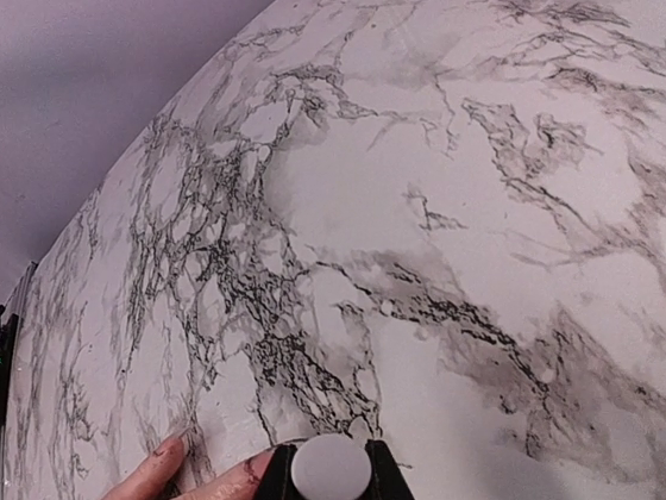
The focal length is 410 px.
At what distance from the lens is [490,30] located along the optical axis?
0.663 ft

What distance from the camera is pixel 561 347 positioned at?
0.366 ft

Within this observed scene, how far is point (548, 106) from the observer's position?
156mm

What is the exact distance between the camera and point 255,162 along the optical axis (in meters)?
0.27

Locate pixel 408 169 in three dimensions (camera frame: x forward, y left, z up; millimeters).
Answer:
(185, -35, 37)

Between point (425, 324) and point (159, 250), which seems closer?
point (425, 324)

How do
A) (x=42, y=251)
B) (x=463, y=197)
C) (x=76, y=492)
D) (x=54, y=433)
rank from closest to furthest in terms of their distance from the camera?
(x=463, y=197), (x=76, y=492), (x=54, y=433), (x=42, y=251)

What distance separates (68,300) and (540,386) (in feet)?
1.42

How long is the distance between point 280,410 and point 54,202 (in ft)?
1.96

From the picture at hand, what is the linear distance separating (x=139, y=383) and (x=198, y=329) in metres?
0.06

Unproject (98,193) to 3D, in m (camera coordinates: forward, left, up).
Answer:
(0.488, 0.316, 0.077)

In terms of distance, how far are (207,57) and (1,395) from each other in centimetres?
54.4

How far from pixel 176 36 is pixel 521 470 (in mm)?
598

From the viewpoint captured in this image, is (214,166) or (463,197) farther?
(214,166)

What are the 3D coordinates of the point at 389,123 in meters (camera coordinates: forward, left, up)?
(0.209, -0.030, 0.067)

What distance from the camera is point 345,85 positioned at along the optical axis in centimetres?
25.4

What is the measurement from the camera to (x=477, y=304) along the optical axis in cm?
13.6

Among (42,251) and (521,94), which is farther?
(42,251)

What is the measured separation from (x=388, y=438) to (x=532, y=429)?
0.05 m

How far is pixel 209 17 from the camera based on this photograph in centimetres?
49.2

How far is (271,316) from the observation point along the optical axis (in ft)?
0.62

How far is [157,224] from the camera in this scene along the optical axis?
31.3 centimetres

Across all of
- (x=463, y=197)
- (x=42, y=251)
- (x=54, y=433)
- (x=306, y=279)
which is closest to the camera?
(x=463, y=197)
